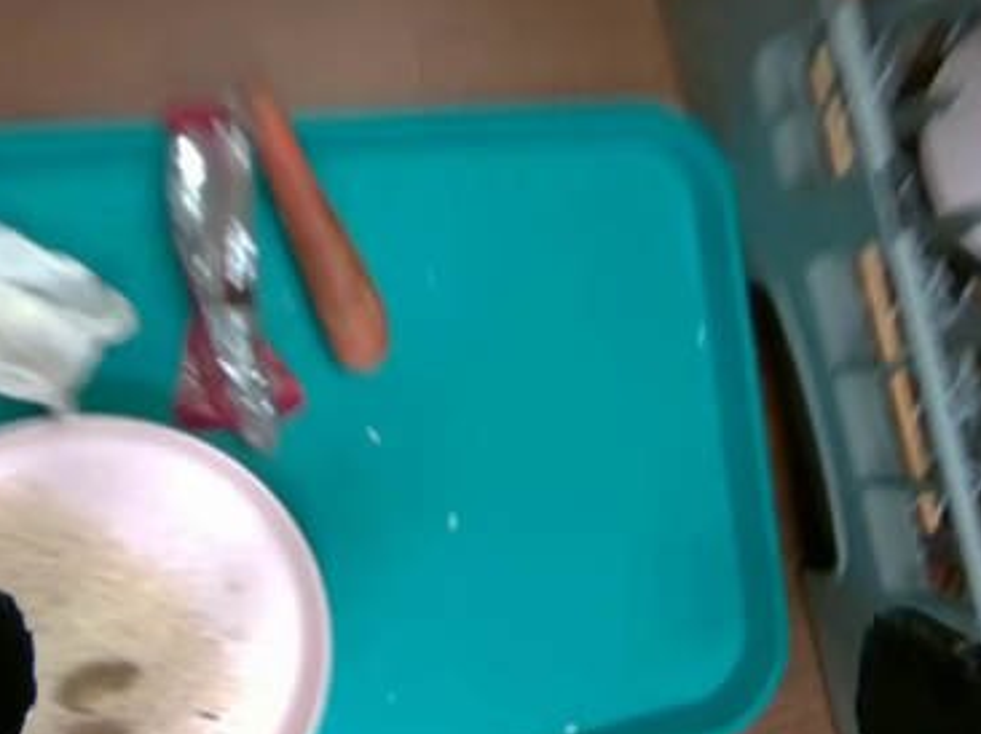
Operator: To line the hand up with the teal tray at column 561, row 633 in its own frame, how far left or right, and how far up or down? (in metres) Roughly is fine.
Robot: Right: 0.05 m, down: 0.23 m.
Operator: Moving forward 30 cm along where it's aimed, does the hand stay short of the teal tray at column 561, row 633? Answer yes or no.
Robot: No.
